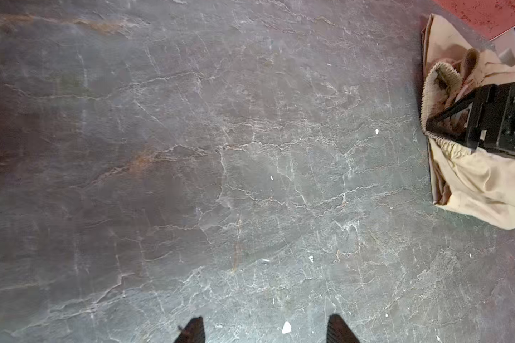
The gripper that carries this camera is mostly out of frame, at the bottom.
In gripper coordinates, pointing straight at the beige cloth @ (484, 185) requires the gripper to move down.
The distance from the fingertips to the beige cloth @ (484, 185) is 41 centimetres.
